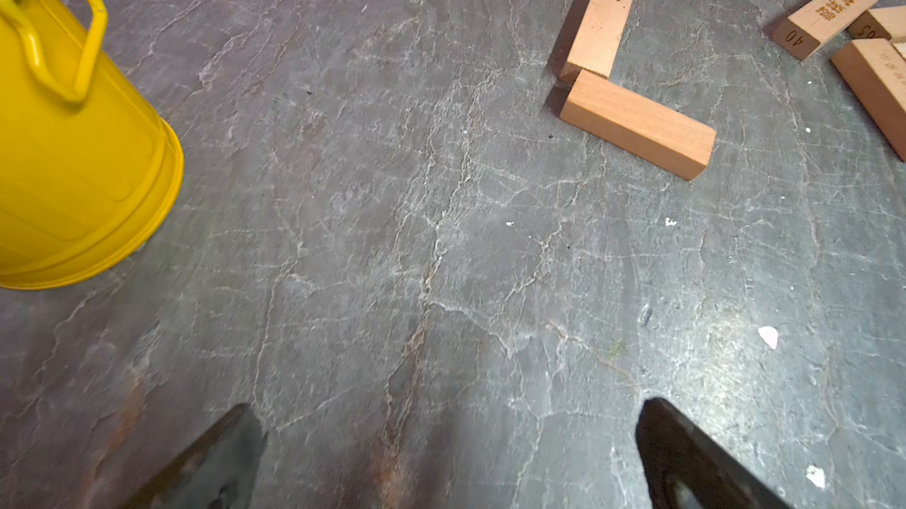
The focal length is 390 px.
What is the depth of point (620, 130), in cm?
20.5
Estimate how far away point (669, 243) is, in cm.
19.0
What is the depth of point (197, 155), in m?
0.20
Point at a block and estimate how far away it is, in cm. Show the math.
Position in the image: (609, 111)
Opposite edges: (569, 93), (709, 158)
Span in the image = √((709 − 569)² + (158 − 93)²) = 154 px
True span ≈ 7.6 cm
Depth = focal length × true span / span in the image = 390 × 7.6 / 154 = 19.2 cm
